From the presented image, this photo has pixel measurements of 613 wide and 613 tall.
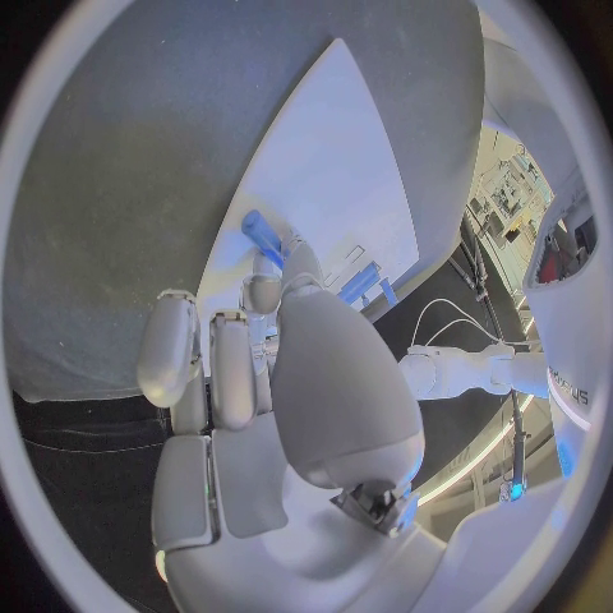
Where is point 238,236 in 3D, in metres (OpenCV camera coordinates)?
(-0.043, -0.038, 0.110)

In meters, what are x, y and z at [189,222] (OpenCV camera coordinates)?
(-0.069, -0.041, 0.089)

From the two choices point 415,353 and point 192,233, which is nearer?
point 192,233

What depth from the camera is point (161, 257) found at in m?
0.093

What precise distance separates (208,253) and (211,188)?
4.2 centimetres

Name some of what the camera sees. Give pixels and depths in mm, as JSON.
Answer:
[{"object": "small blue peg", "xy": [262, 233], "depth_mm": 105}]

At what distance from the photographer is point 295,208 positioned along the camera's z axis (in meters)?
0.114

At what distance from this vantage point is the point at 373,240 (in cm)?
19.2

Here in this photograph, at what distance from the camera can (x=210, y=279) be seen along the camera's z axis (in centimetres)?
12.7

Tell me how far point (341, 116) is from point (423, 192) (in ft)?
0.511

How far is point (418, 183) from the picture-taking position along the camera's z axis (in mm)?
146

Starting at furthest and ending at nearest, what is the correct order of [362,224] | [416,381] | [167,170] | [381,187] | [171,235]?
[416,381]
[362,224]
[381,187]
[171,235]
[167,170]

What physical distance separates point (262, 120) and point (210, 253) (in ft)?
0.262

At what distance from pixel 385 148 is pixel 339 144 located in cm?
4.5

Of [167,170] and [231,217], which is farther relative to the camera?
[231,217]

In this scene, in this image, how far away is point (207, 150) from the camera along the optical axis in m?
0.065

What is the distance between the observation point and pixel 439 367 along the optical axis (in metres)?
0.347

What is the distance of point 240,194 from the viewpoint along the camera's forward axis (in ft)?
0.290
